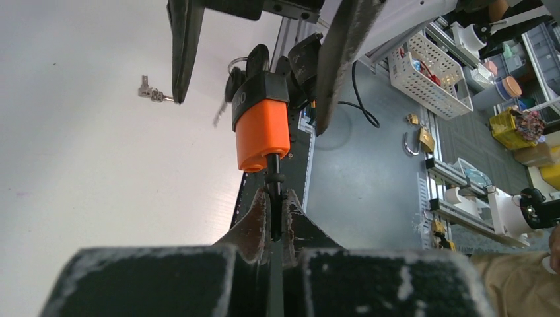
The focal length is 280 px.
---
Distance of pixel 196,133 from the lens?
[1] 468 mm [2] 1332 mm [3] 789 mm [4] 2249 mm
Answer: [1]
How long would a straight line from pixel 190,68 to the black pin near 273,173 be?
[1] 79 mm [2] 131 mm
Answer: [1]
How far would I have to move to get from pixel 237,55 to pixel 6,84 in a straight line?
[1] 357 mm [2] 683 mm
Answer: [1]
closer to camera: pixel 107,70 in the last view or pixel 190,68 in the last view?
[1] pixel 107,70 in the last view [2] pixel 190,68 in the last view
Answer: [2]
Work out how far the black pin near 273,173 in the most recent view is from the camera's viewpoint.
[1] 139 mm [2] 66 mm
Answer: [1]
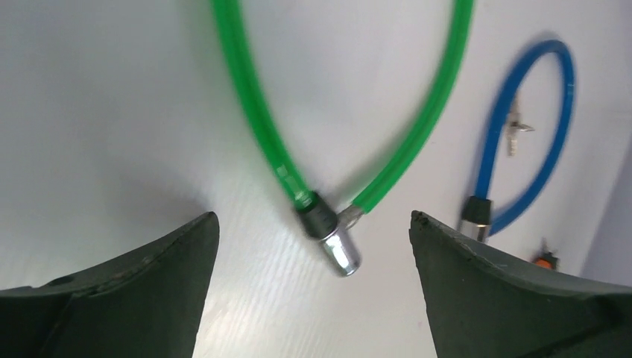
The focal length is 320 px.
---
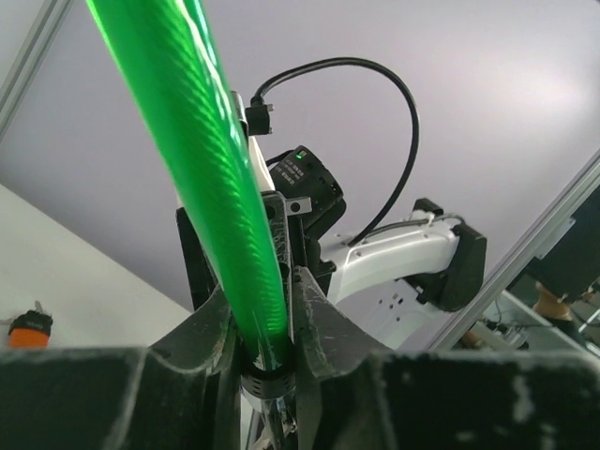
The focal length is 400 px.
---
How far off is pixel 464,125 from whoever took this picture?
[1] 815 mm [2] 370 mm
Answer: [1]
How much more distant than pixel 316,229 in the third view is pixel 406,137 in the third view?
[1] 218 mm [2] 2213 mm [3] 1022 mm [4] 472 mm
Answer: [4]
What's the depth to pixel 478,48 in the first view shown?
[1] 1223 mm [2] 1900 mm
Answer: [1]
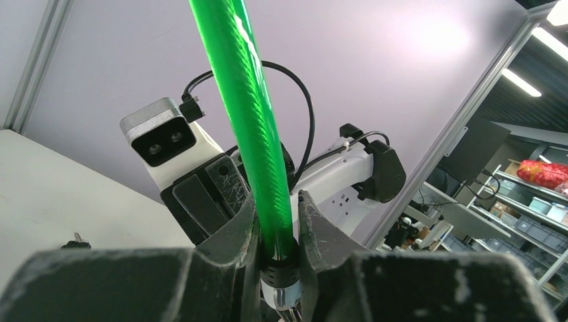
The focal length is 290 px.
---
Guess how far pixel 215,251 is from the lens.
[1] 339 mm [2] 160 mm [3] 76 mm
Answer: [3]
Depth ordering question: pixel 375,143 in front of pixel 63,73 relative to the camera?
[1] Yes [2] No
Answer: [1]
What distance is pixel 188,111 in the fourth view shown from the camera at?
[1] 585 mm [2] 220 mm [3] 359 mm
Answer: [2]
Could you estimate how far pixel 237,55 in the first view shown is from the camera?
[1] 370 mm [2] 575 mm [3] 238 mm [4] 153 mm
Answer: [2]
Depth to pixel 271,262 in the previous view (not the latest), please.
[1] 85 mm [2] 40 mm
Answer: [1]
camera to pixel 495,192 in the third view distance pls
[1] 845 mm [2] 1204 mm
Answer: [1]
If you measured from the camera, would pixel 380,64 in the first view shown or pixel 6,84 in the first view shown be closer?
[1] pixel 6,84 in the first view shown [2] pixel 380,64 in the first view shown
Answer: [1]
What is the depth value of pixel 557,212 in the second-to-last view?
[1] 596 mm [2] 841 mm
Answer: [2]
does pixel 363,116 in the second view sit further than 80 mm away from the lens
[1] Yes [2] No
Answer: [1]
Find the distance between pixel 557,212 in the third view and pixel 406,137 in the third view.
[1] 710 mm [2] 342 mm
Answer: [2]
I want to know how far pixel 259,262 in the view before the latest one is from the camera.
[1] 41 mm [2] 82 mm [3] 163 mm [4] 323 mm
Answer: [2]
